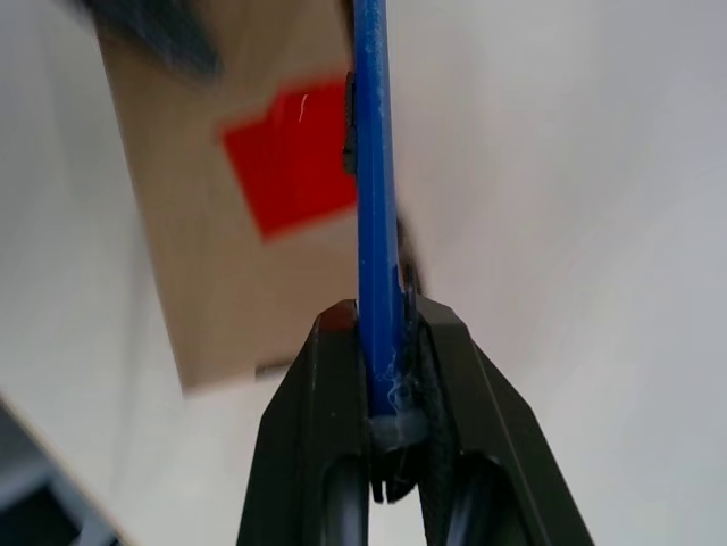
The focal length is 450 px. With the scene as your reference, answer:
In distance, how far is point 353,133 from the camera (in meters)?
0.09

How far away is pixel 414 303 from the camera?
3.15 inches

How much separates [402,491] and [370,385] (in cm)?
1.9

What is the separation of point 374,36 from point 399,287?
0.173 feet

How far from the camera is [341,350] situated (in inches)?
2.81

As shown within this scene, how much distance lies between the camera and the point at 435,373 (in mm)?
68

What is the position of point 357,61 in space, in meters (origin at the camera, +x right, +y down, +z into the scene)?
(0.000, -0.042, 0.090)

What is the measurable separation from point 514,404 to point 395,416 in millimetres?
18

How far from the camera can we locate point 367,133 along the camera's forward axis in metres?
0.08

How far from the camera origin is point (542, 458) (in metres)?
0.06

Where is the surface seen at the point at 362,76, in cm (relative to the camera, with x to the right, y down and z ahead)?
(0.1, -3.8, 8.7)

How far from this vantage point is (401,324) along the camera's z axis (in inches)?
2.93

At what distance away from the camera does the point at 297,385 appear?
68 mm
